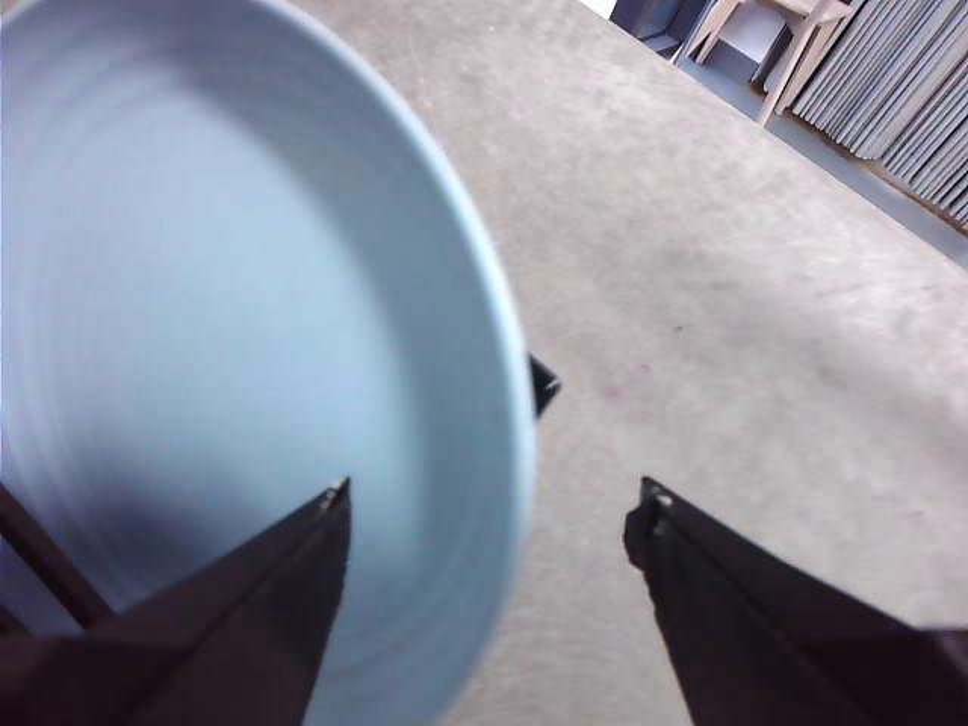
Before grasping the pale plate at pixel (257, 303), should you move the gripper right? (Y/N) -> N
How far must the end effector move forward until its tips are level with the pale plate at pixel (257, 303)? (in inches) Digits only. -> 3.0
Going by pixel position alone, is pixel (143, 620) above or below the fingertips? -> below
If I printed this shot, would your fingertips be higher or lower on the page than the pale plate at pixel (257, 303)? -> lower
